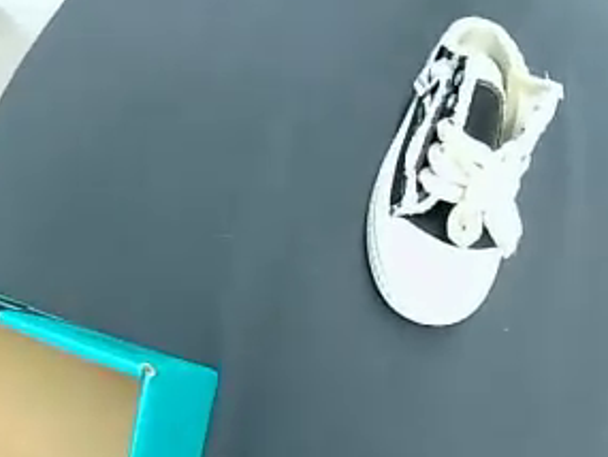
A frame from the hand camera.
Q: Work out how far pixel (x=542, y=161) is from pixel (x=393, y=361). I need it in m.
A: Just about 0.221 m.
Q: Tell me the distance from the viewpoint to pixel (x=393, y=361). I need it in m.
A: Roughly 0.305 m from the viewpoint.
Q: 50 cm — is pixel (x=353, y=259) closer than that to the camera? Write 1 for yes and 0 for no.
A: 1
